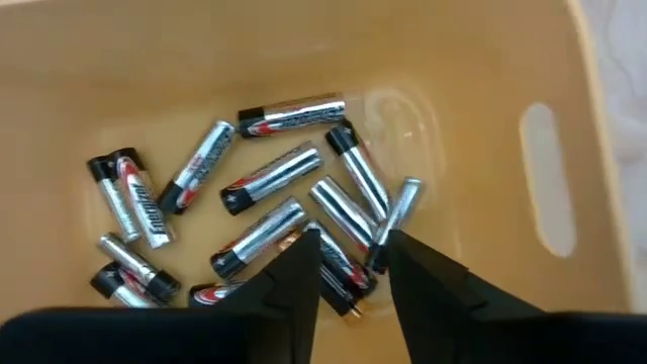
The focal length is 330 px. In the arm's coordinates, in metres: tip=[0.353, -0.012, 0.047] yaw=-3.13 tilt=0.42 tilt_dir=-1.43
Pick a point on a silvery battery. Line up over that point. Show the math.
Silvery battery: pixel (347, 213)
Where the gripper would land: (354, 229)
Gap right in the picture ≈ -0.003 m
Gap up in the picture ≈ 0.007 m
Picture right, in the arm's axes = (cos(yaw), sin(yaw)) = (cos(-3.13), sin(-3.13)) = (-1.000, -0.012)
Picture up, in the arm's axes = (-sin(yaw), cos(yaw)) = (0.012, -1.000)
Move = gap right × picture right + gap up × picture up = -0.003 × (-1.000, -0.012) + 0.007 × (0.012, -1.000) = (0.003, -0.007) m
New position = tip + move = (0.353, -0.012) + (0.003, -0.007) = (0.356, -0.019) m
Distance to move = √(0.003² + (-0.007)²) = 0.008 m
Lined up to begin with (within 0.02 m)? 0.008 < 0.02, so yes
